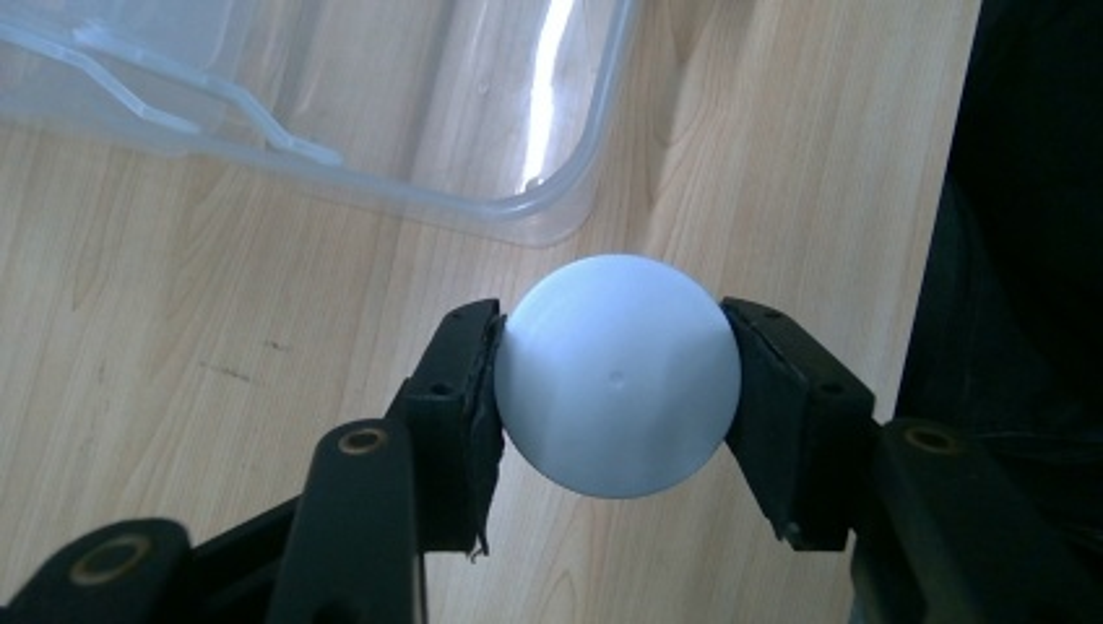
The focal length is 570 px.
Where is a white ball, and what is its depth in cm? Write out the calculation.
Location: (617, 352)
Opposite edges: (495, 375), (740, 375)
Apparent size = 740 − 495 = 245 px
True size ≈ 3.8 cm
Depth = focal length × true size ÷ apparent size = 570 × 3.8 ÷ 245 = 8.8 cm
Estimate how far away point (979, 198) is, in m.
0.326
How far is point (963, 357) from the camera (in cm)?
34.5
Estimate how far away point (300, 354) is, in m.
0.285
